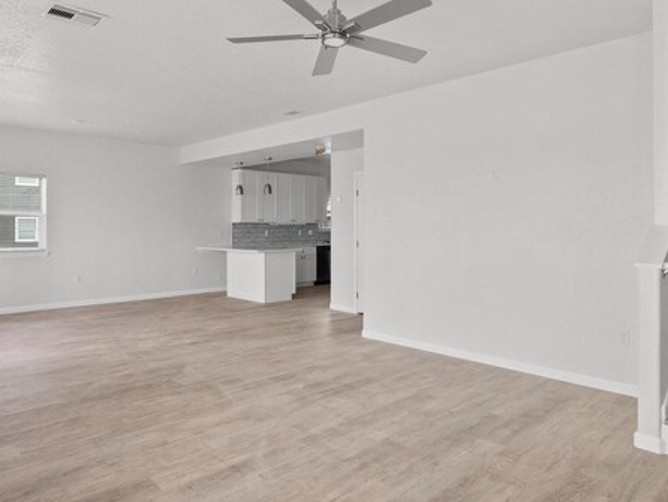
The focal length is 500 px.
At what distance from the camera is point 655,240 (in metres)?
2.97

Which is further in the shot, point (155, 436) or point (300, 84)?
point (300, 84)

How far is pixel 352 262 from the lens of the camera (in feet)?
25.2

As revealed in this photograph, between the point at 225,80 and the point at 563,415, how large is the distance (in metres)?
4.38

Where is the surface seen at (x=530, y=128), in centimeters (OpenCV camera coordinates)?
(178, -111, 438)

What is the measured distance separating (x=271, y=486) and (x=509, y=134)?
3557mm

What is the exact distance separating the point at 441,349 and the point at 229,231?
6468 mm

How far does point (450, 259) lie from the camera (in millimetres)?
5063

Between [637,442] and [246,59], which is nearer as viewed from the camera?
[637,442]

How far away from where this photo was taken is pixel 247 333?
6.33 metres

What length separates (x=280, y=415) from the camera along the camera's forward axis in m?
3.60

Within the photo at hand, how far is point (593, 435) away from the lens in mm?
3160

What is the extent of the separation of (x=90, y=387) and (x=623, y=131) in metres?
4.81

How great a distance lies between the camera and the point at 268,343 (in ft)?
18.9

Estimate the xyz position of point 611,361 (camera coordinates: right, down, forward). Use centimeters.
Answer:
(223, 88, 394)

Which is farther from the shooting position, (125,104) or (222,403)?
(125,104)

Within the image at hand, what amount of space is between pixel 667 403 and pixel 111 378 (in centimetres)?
429

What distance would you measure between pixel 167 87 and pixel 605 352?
5.06 meters

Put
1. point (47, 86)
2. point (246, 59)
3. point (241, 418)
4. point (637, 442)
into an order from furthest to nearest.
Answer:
point (47, 86)
point (246, 59)
point (241, 418)
point (637, 442)

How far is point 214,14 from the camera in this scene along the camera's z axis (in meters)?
3.55

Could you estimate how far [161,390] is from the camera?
4.24 meters

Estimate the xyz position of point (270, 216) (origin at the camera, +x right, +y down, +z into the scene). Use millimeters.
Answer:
(-1324, -743, 10624)

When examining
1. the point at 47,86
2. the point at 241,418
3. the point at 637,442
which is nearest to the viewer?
the point at 637,442
